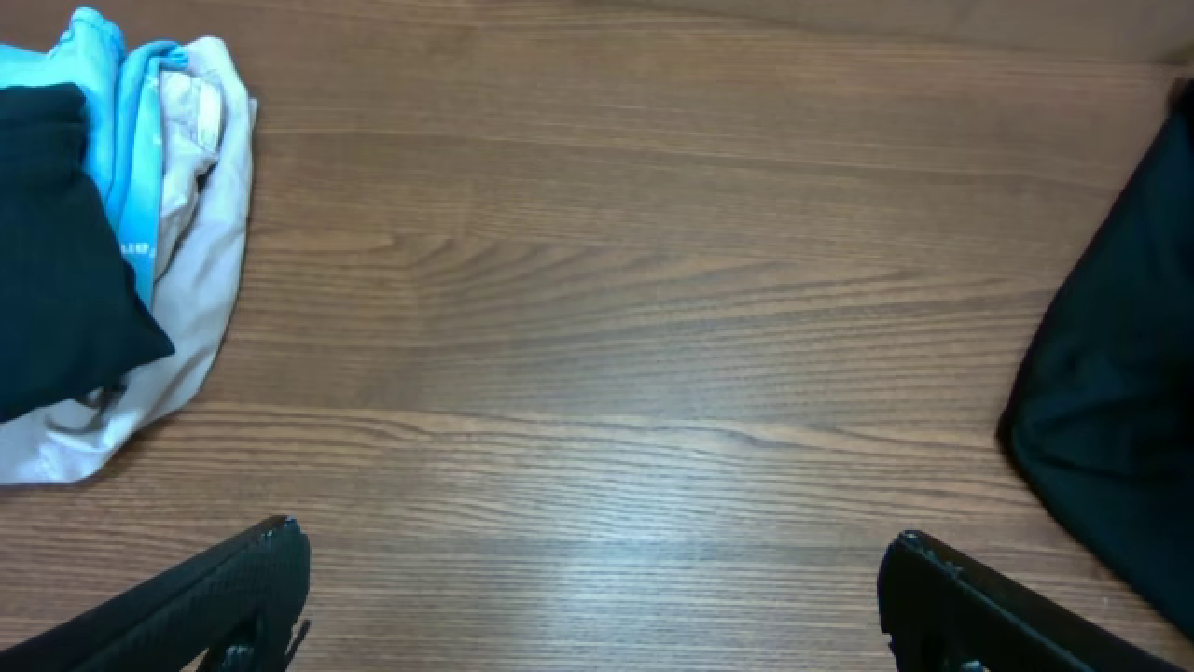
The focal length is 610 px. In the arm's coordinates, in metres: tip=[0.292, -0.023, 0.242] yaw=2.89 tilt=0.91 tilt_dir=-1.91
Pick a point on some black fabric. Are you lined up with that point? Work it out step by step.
Black fabric: at (81, 333)
Going straight down, the gripper lands at: (539, 605)
Error right in the picture ≈ -0.203 m
Error up in the picture ≈ 0.098 m
Picture right, in the arm's axes = (cos(yaw), sin(yaw)) = (cos(2.89), sin(2.89)) = (-0.969, 0.249)
Picture up, in the arm's axes = (-sin(yaw), cos(yaw)) = (-0.249, -0.969)
Move = error right × picture right + error up × picture up = -0.203 × (-0.969, 0.249) + 0.098 × (-0.249, -0.969) = (0.172, -0.146) m
Target = tip + move = (0.292, -0.023) + (0.172, -0.146) = (0.464, -0.169) m
Distance to move = √(0.172² + (-0.146)²) = 0.226 m
Lined up (within 0.02 m)? 0.226 ≥ 0.02, so no
